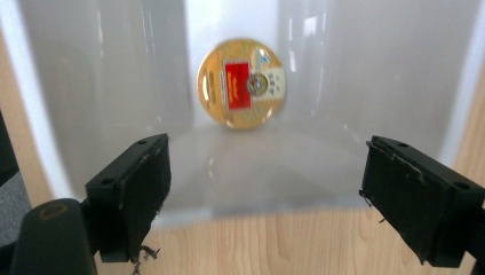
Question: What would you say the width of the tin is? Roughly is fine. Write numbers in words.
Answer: Seventy-two millimetres

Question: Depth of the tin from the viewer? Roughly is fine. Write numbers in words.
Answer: One hundred ninety-nine millimetres

